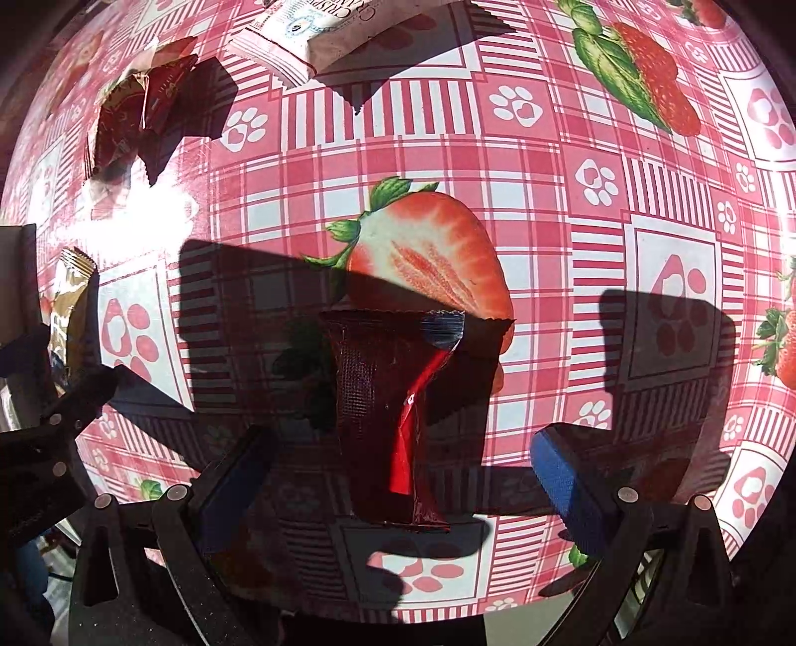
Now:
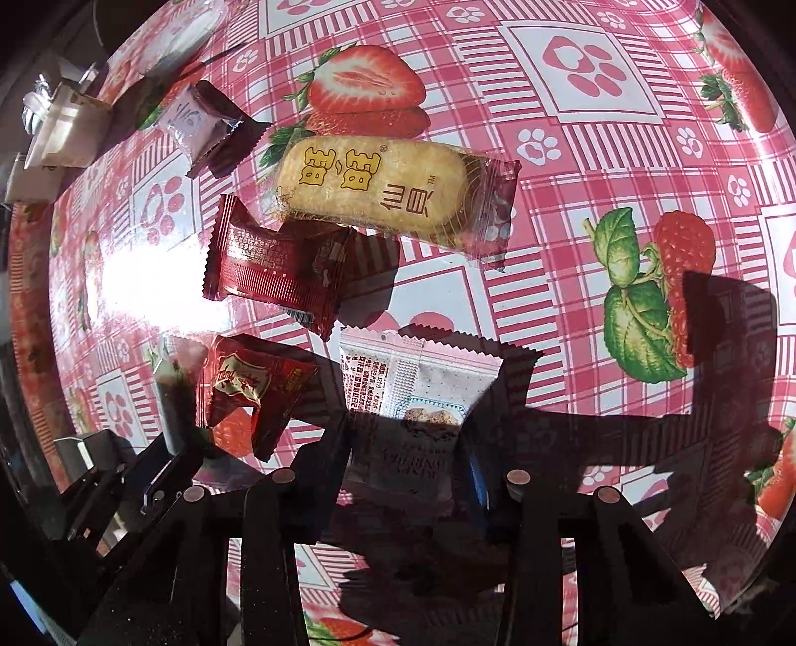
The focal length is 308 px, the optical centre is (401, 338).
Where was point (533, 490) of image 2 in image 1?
on the gripper
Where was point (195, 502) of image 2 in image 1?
on the gripper
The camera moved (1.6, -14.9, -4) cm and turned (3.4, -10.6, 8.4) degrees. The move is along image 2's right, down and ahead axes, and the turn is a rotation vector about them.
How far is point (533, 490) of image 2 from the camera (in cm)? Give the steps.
Match in image 1: it moves with the camera, so can't triangulate
Estimated depth: about 6.4 cm
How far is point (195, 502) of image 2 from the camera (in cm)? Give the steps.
Match in image 1: it moves with the camera, so can't triangulate
Estimated depth: about 5.6 cm
